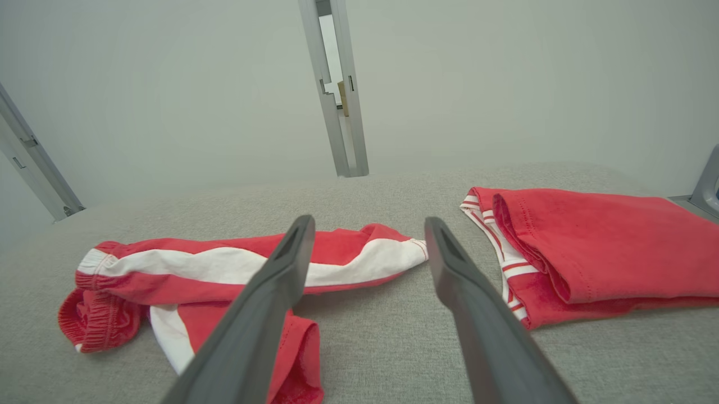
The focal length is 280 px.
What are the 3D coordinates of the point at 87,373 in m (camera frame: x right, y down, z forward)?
(-0.229, 0.146, 0.220)

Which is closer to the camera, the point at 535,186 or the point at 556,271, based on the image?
the point at 556,271

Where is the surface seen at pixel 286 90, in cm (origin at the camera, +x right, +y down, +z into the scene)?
(-18.5, -28.6, 70.9)

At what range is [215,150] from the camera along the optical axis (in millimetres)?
814

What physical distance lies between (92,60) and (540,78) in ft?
3.79

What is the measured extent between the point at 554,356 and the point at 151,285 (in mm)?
306

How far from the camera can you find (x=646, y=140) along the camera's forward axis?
0.68m

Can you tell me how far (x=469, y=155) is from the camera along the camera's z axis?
738mm

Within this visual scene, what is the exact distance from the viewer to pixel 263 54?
2.201 feet

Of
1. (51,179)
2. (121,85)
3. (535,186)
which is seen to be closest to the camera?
(535,186)

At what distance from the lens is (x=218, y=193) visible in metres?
0.50

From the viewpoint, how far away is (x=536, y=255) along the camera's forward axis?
0.756ft

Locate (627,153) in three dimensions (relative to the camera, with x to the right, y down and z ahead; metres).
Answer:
(0.715, -0.127, 0.705)

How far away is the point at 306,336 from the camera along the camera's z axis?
177 millimetres

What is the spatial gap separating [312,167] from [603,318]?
0.71 meters

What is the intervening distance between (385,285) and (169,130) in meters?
0.85

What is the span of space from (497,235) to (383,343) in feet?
0.52

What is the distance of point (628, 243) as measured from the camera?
209 millimetres

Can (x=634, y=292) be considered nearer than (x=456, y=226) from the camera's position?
Yes

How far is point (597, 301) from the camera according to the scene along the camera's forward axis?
0.19 m

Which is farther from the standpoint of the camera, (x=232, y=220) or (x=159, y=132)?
(x=159, y=132)

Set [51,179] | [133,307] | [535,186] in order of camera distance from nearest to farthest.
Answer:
[133,307]
[535,186]
[51,179]

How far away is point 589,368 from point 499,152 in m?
0.64
